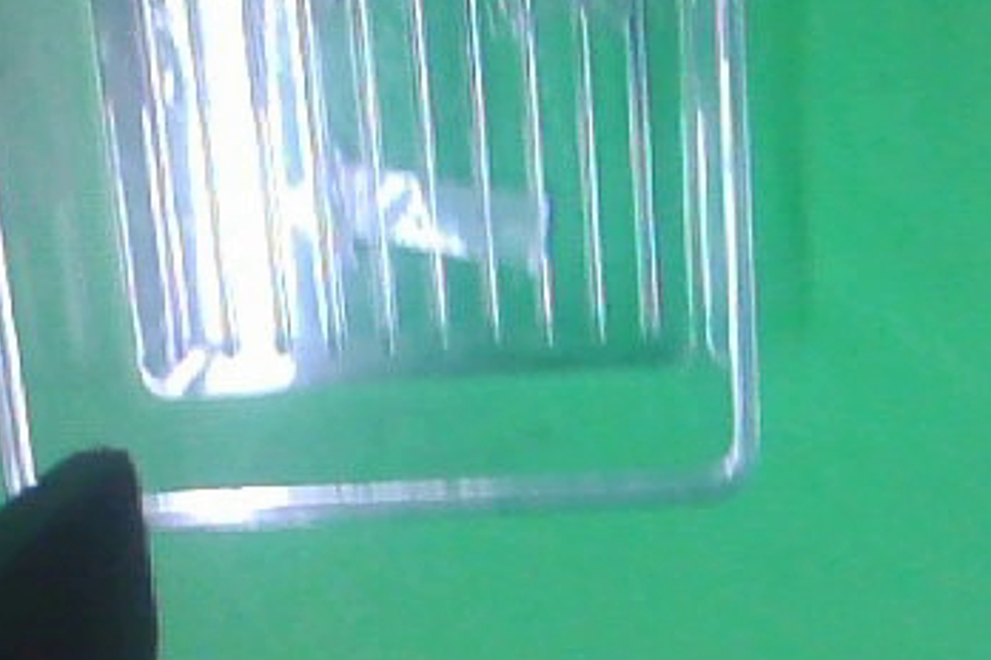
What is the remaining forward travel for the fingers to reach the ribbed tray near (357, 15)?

7.2 inches

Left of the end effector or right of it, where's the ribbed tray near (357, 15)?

left

